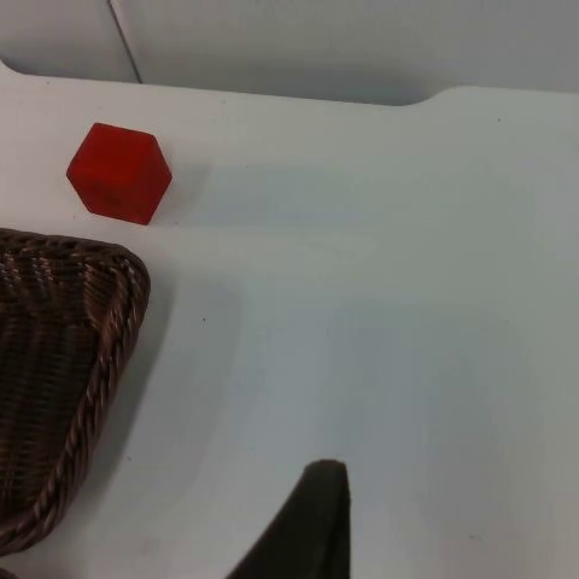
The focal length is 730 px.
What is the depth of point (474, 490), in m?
0.455
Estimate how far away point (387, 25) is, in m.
0.585
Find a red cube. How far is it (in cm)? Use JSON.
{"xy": [118, 174], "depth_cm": 52.3}
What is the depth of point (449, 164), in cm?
58.3
